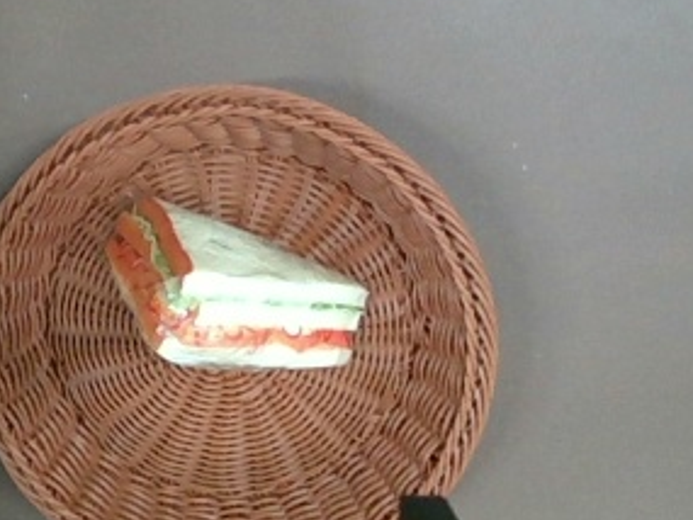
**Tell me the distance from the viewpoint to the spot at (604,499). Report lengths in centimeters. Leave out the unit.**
60.7

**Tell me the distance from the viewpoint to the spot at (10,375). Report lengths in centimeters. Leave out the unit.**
52.7

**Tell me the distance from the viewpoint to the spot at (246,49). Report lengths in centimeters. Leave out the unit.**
53.0

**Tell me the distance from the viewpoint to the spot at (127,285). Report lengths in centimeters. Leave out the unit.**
48.6

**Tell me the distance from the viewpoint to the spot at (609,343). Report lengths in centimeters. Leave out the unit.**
58.3

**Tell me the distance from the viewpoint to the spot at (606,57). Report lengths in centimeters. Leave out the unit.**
54.4

